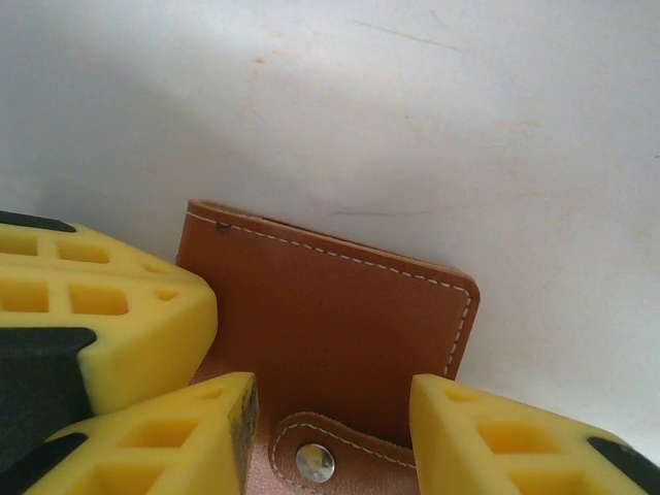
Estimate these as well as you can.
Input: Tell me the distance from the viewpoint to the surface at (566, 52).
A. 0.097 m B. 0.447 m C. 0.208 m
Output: A
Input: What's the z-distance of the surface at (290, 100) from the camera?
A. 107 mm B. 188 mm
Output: A
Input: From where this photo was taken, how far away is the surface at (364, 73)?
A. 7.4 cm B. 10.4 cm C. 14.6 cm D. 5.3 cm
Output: B
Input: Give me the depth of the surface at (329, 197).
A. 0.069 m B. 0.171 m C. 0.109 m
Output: C
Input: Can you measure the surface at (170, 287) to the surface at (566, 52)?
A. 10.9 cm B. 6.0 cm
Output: A
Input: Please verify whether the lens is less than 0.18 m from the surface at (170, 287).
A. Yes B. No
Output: A
